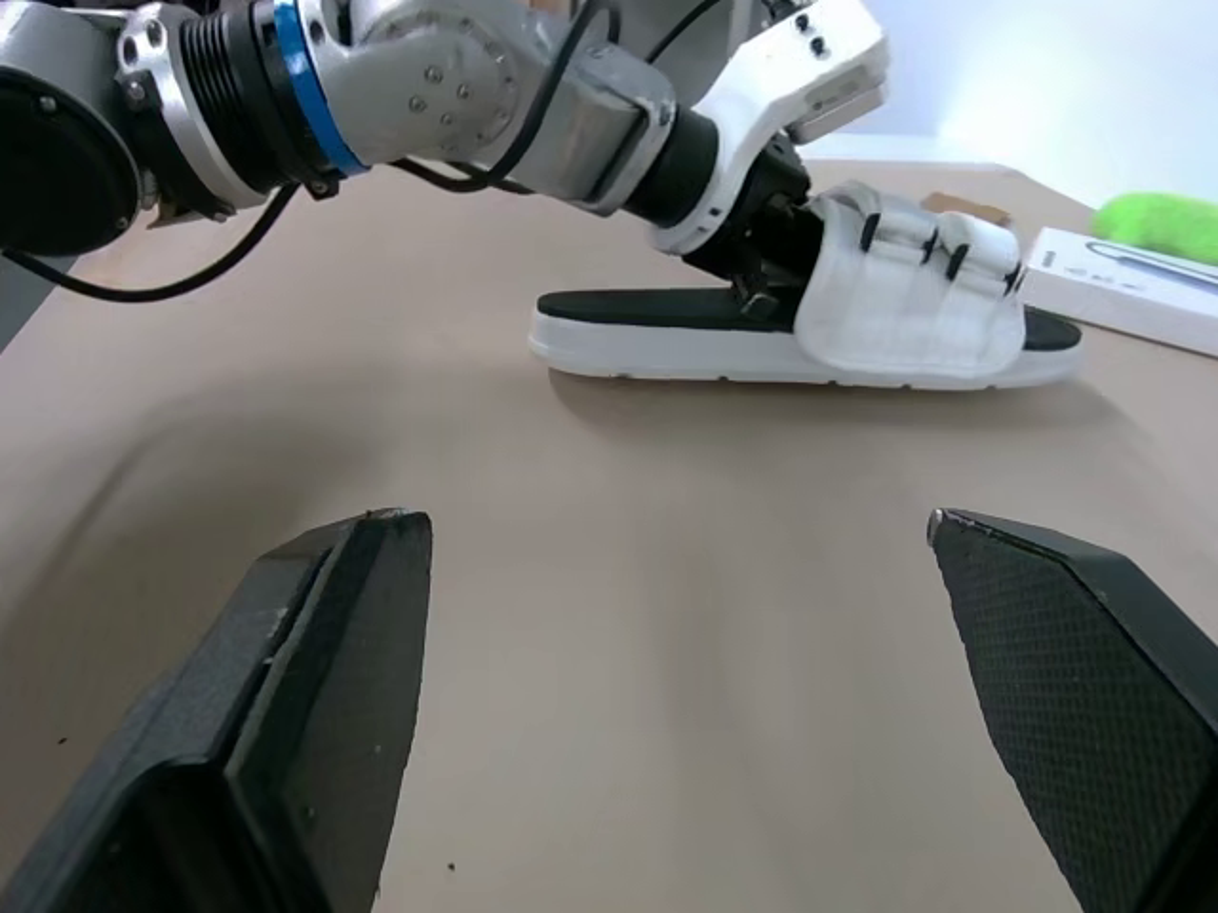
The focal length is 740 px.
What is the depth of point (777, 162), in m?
0.302
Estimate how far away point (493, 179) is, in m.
0.283
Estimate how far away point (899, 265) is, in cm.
31.2
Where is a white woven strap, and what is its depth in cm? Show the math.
Location: (906, 295)
Edge pixels: (903, 374), (926, 214)
Size in pixels = sqrt((926 - 903)^2 + (374 - 214)^2) = 162 px
True size ≈ 6.8 cm
Distance = focal length * true size / size in pixels = 740 * 6.8 / 162 = 31.1 cm
